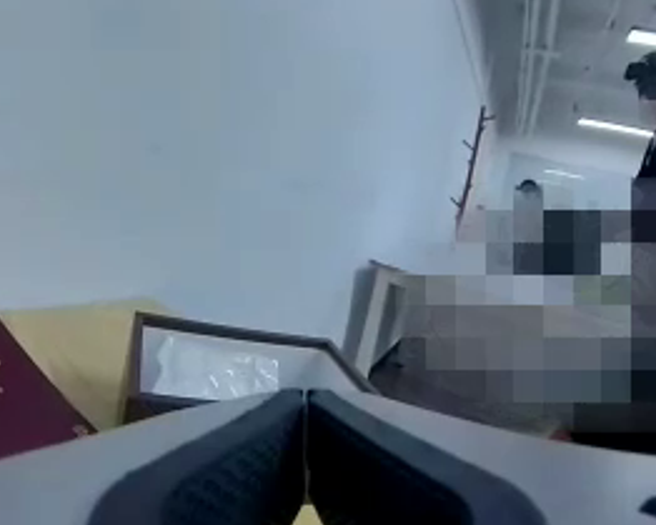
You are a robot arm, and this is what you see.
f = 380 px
[request] depth from camera for the spot at pixel [356, 78]
Answer in cm. Just the number.
[reply] 92.8
[request] I want the one farther from the camera, the spot at pixel [93, 3] or the spot at pixel [229, 201].
[reply] spot at pixel [229, 201]
[request] I want to know how far the box @ [153, 351] is from the camera. Answer in cm. Just the number. (Use skip if it's out of view.)
[reply] 28.8
